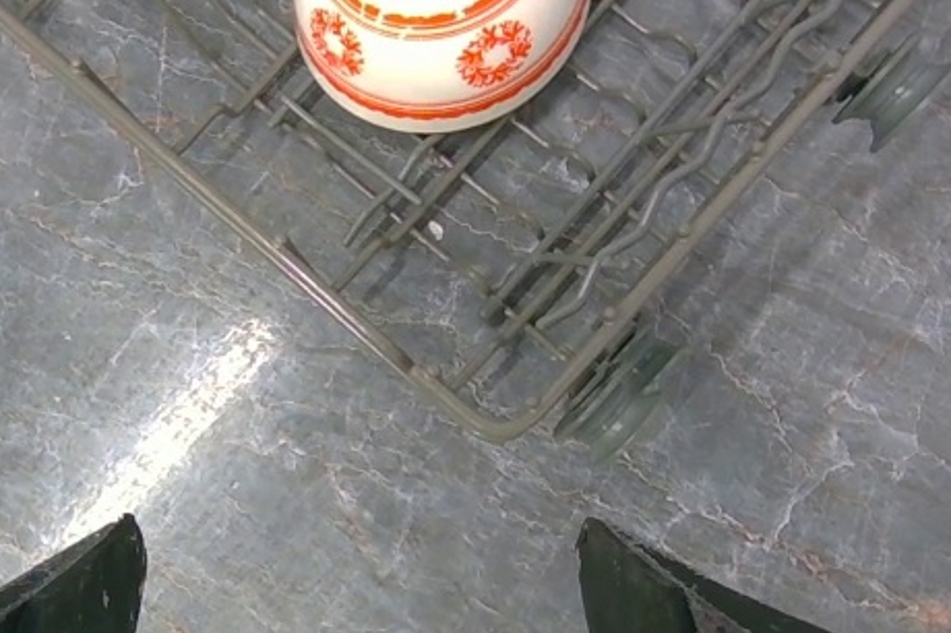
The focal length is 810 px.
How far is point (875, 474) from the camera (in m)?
0.293
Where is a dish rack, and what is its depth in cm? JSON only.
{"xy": [501, 255], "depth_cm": 31.4}
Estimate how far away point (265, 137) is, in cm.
32.8
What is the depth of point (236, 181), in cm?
32.8
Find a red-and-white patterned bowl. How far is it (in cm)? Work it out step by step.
Pixel: (431, 32)
Opposite edges: (298, 33), (579, 33)
Size in the image = 579 - 298 = 281 px
Real size ~ 10.2 cm
Depth = focal length * real size / size in the image = 810 * 10.2 / 281 = 29.4 cm
